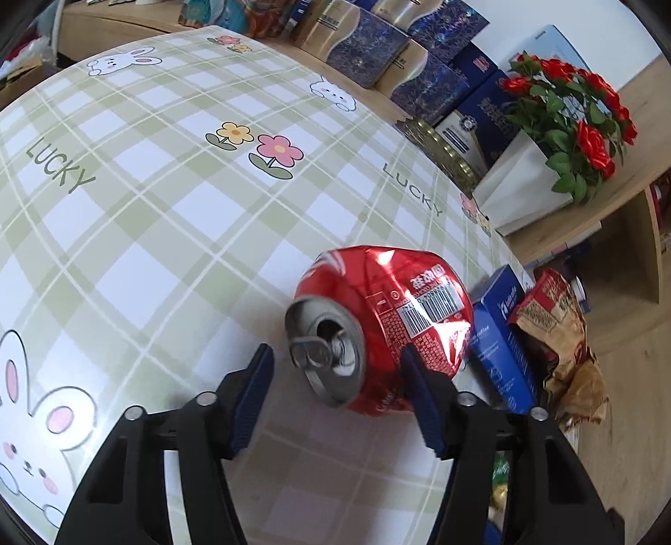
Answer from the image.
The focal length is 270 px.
What is the depth value of the round table near (174, 234) in millimeters? Tell me briefly.
=> Its depth is about 126 mm.
The point at (202, 249) or the point at (390, 189), farther from camera? Tell me briefly.
=> It's the point at (390, 189).
The crushed red can near (385, 320) — depth in millimeters? Tell me briefly.
=> About 113 mm.
Which is closer: the point at (462, 81), the point at (192, 314)? Tell me briefly.
=> The point at (192, 314) is closest.
Of the two, the point at (227, 67) and the point at (121, 310), which is closest to the camera? Tell me briefly.
=> The point at (121, 310) is in front.
Determine the distance from the point at (121, 310) to the point at (192, 314). Answer in millimeters. Tell me briefly.
=> Roughly 38 mm in a straight line.
Can you tell how far the point at (155, 284) is from the camera in millimeters? Tell me briefly.
=> I'd estimate 110 mm.
